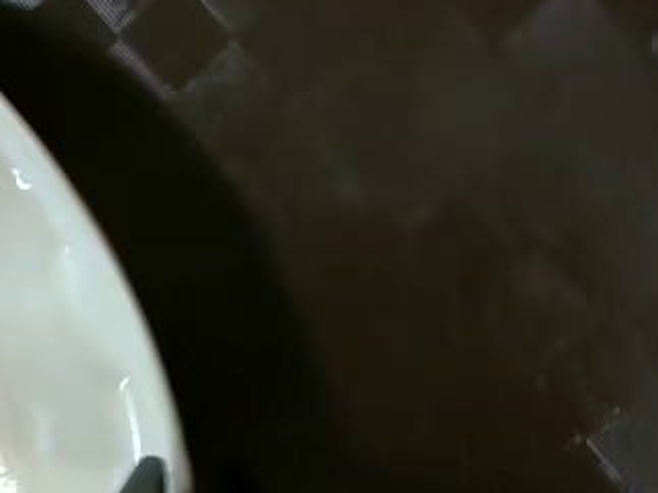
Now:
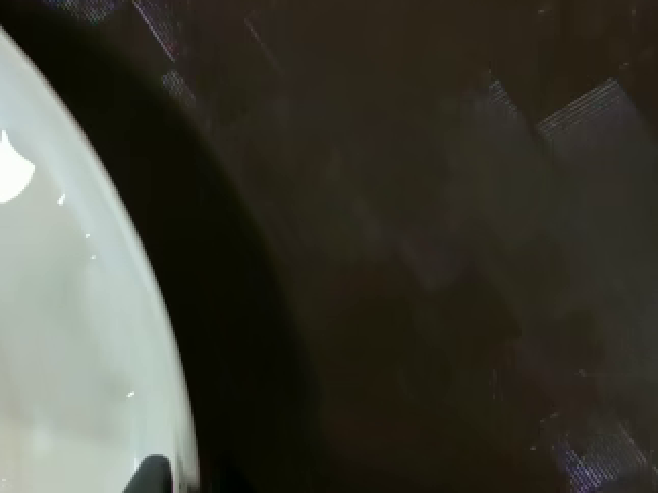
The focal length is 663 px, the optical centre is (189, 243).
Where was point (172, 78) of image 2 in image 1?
[120, 48]
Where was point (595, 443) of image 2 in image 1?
[607, 367]
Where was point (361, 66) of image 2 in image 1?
[307, 6]
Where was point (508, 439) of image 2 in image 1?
[513, 374]
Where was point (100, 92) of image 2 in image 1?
[50, 75]
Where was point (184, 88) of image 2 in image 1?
[132, 58]
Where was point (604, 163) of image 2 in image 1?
[577, 70]
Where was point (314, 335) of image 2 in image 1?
[298, 292]
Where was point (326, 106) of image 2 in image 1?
[278, 54]
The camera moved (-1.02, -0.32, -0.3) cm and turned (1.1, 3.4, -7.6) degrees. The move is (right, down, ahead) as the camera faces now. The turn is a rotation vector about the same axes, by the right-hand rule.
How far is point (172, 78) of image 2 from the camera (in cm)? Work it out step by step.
In image 1: (120, 48)
Lens distortion: small
Corrected for the turn = (120, 48) rotated by (-1.1, -3.4, 7.6) degrees = (106, 50)
Shift in x = 106 − 172 = -66 px
Pixels from centre = 106 − 189 = -83 px
Depth = (focal length × move right − pixels from centre × move ahead) / shift = (663 × (-1.02) − (-83) × (-0.3)) / (-66) = (-676.26 − 24.9) / (-66) = -701.16 / (-66) = 10.6 cm
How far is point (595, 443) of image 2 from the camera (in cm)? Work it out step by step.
In image 1: (607, 367)
Lens distortion: small
Corrected for the turn = (607, 367) rotated by (-1.1, -3.4, 7.6) degrees = (536, 426)
Shift in x = 536 − 595 = -59 px
Pixels from centre = 536 − 189 = 347 px
Depth = (focal length × move right − pixels from centre × move ahead) / shift = (663 × (-1.02) − 347 × (-0.3)) / (-59) = (-676.26 − (-104.1)) / (-59) = -572.16 / (-59) = 9.7 cm
